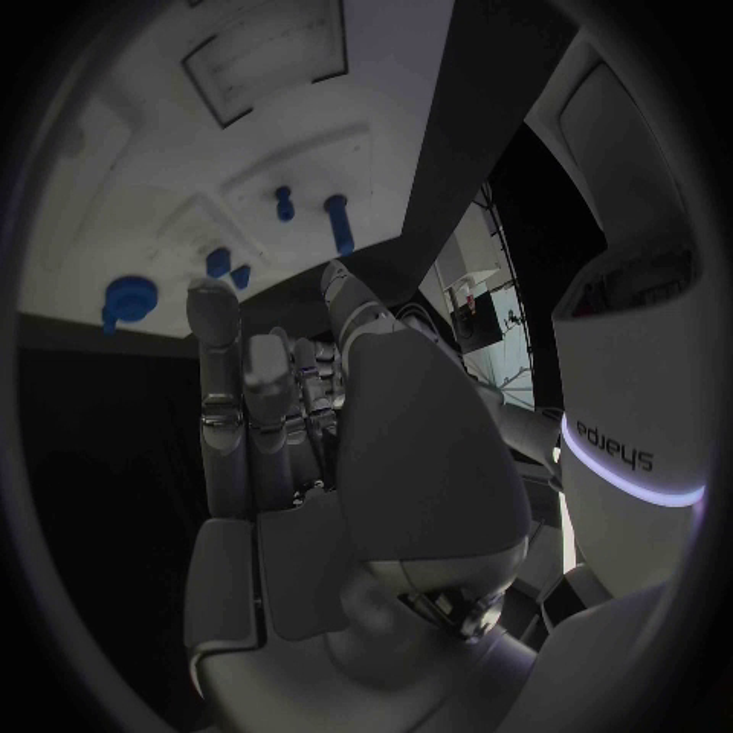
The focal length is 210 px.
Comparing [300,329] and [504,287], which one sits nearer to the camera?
[300,329]

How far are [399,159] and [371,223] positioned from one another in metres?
0.079

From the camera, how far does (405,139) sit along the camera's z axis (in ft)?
0.384

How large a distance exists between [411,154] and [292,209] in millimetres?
104

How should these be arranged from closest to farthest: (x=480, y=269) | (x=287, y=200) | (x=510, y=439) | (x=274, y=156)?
(x=274, y=156)
(x=287, y=200)
(x=510, y=439)
(x=480, y=269)

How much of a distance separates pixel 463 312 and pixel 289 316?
1537 mm

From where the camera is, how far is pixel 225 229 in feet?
0.451

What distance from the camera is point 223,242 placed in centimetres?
14.8

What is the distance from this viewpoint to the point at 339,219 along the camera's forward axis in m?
0.146

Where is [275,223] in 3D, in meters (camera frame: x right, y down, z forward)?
(-0.077, -0.103, 0.160)

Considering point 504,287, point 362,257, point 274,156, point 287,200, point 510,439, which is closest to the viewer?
point 274,156

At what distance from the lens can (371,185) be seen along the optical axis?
0.508 feet

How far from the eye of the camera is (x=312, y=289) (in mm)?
336

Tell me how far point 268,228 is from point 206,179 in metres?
0.072

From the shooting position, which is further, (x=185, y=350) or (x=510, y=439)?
(x=510, y=439)

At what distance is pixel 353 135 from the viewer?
0.339ft

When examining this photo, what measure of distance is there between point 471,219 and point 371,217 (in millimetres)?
1648

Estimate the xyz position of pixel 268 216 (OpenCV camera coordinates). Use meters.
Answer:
(-0.079, -0.103, 0.147)

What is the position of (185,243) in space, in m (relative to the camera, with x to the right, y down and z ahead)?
(-0.146, -0.082, 0.123)

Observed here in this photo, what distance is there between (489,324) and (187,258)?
5.610 feet

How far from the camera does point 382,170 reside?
0.466 ft

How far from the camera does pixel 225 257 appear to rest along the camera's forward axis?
15.4cm

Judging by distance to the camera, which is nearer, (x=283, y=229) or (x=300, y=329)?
(x=283, y=229)
